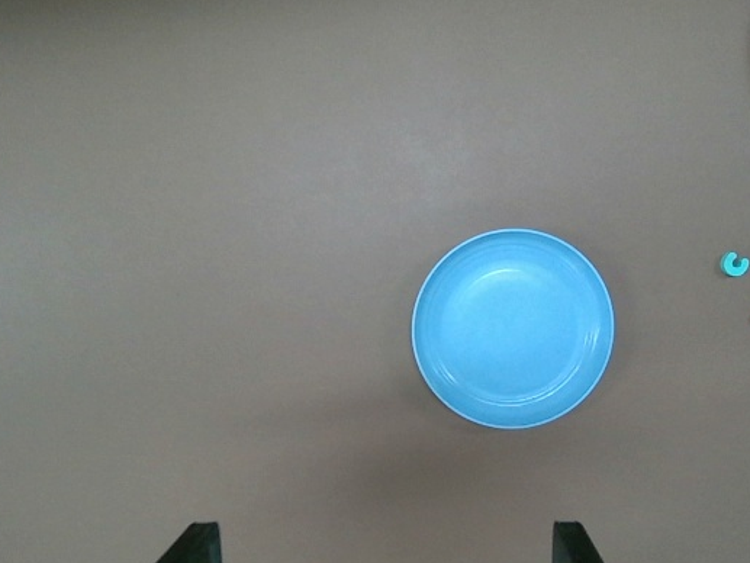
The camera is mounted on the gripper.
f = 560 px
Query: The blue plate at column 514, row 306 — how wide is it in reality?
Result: 19.6 centimetres.
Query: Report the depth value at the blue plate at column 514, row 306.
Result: 56.5 centimetres.
